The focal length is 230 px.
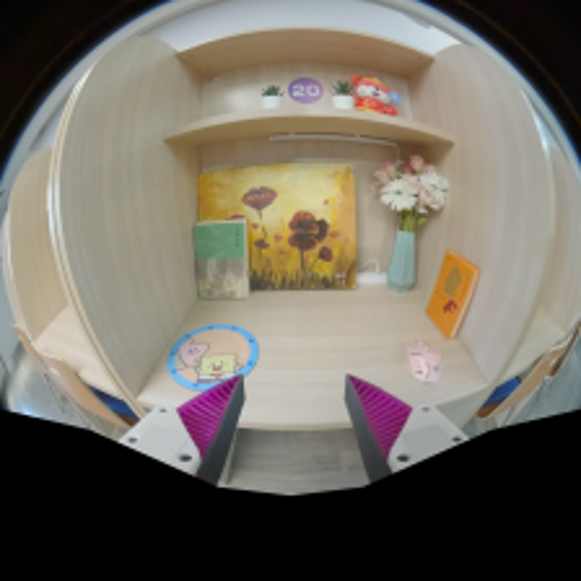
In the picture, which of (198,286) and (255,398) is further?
(198,286)

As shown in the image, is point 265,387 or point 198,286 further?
point 198,286

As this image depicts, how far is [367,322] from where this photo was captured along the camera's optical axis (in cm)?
55.8

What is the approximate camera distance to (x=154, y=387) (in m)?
0.375

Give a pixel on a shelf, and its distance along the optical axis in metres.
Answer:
[307,123], 0.456 metres

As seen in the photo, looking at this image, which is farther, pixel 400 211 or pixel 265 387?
pixel 400 211

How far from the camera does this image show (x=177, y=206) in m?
0.542

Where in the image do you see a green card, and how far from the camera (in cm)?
(224,255), 65.8 cm

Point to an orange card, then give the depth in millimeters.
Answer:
(452, 291), 452 millimeters

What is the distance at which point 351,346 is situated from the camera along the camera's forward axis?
1.582 feet

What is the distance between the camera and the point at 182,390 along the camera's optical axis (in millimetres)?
378

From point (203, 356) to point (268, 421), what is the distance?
22.1cm

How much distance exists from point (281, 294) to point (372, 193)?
448 millimetres

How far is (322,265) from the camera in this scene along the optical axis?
0.692 meters

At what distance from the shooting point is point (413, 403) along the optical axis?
0.325m

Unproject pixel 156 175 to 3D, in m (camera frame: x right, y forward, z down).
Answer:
(-0.318, 0.416, -0.272)

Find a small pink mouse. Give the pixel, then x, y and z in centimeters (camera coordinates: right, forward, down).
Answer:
(424,361), at (25.9, 37.0, 14.0)

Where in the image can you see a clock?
(307, 92)

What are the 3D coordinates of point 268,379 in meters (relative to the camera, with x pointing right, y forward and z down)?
(-0.043, 0.410, 0.173)

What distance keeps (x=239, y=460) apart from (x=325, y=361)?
83.6 cm

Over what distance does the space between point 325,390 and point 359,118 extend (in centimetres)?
57.5

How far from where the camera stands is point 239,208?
66.1 centimetres

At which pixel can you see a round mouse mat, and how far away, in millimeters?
[216, 351], 480 millimeters
